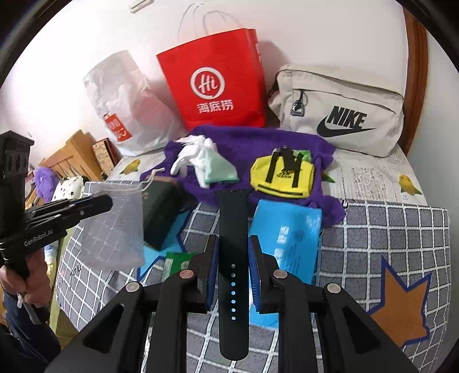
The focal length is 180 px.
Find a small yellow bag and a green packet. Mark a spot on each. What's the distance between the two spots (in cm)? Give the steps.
Small yellow bag: at (284, 175), depth ≈ 29.7 cm
Green packet: at (175, 261), depth ≈ 26.1 cm
Offset in the image plane ≈ 23.1 cm
Depth offset = 29.7 - 26.1 = 3.6 cm
Total distance = √(offset in the image plane² + depth offset²) = √(23.1² + 3.6²) = 23.4 cm
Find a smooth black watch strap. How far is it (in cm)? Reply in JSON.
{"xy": [233, 229], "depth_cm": 12.5}
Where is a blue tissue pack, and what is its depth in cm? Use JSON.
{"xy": [290, 238], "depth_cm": 19.1}
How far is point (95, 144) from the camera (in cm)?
72.1
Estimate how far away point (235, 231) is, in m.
0.124
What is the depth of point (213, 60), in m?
0.303
